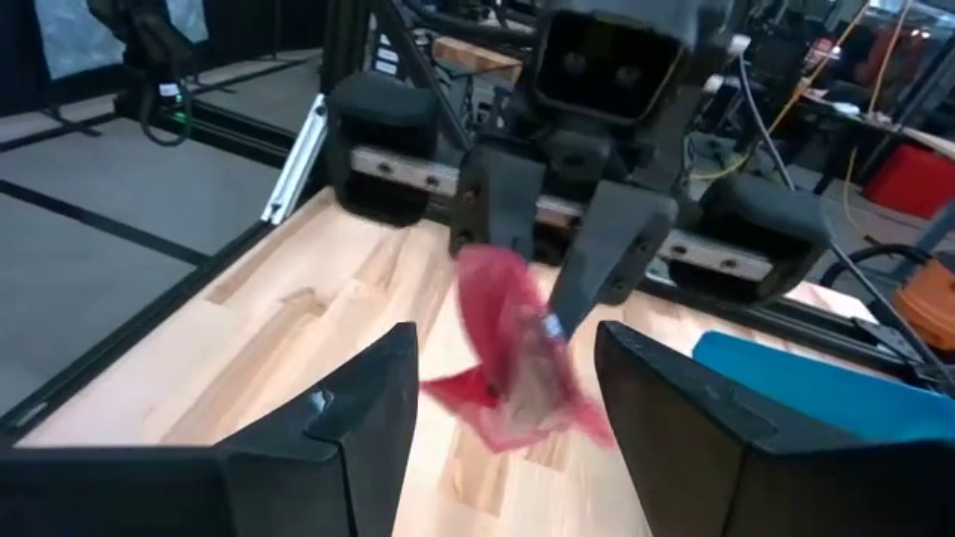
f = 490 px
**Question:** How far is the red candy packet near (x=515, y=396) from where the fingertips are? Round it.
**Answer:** 2 cm

